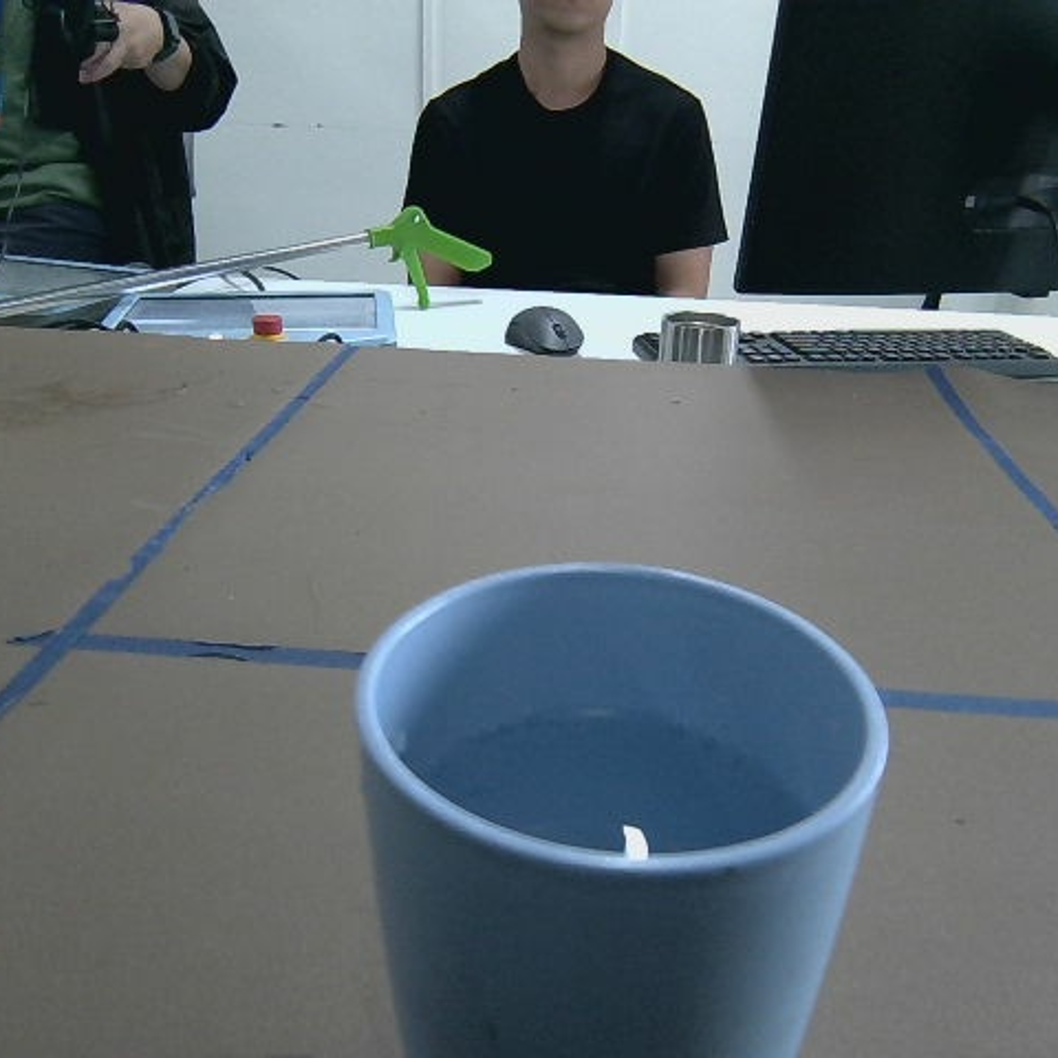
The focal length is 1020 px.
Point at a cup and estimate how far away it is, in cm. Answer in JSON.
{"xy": [627, 759], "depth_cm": 19.4}
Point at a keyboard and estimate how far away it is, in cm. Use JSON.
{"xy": [860, 351], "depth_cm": 107.3}
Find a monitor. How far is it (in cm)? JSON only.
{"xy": [915, 115], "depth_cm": 71.9}
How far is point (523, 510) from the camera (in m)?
0.48
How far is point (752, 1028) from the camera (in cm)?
13.6
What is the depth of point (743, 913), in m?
0.12
